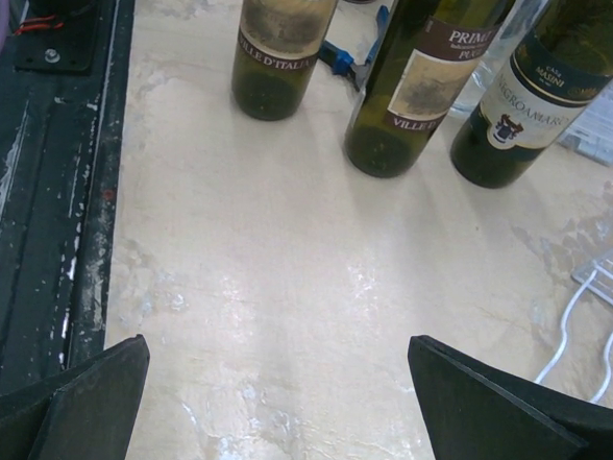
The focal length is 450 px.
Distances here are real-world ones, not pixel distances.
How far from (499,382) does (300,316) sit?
270mm

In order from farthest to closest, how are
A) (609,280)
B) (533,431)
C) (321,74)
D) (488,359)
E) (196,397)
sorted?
(321,74)
(609,280)
(488,359)
(196,397)
(533,431)

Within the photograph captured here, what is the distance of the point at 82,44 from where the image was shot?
45.1 cm

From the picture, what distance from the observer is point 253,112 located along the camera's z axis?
441 mm

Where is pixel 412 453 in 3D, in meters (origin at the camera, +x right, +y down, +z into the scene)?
(0.076, 0.160, 0.325)

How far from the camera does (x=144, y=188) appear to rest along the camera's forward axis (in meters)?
0.393

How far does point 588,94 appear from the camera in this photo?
34.9cm

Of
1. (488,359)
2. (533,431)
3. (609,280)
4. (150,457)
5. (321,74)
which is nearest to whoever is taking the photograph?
(533,431)

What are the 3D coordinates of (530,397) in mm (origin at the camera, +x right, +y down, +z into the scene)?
(43, 32, 87)

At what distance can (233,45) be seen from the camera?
1.634 ft

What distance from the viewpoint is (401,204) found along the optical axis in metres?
0.432

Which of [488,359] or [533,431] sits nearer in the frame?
[533,431]

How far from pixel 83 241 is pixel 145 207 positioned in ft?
0.188

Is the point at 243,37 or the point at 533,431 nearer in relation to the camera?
the point at 533,431

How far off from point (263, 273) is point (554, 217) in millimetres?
296

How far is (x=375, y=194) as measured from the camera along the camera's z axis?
0.432 metres

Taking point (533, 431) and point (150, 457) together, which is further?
point (150, 457)

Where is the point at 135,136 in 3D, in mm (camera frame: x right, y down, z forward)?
(-161, -88, 418)

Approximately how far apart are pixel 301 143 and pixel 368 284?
0.512 ft

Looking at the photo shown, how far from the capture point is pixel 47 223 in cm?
35.7

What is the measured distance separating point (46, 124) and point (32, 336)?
0.198 m

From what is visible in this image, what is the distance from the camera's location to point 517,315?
39.6cm

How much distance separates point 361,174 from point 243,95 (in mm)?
136
